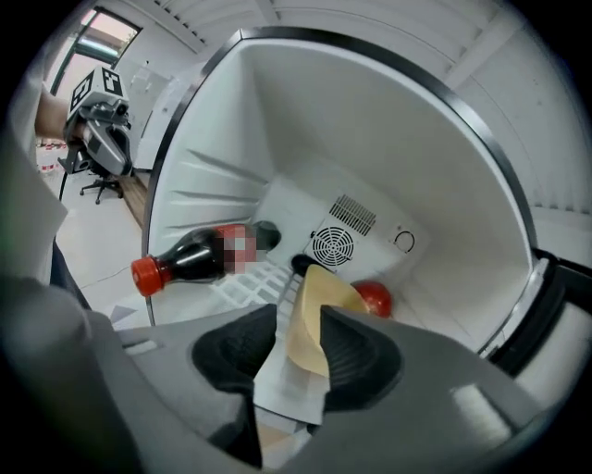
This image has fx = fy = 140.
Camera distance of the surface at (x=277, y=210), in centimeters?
~28.5 cm
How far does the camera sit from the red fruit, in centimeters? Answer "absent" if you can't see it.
~22.7 cm
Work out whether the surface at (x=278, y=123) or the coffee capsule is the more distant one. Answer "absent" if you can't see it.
absent
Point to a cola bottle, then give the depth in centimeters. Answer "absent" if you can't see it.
(x=199, y=257), 11.2 cm
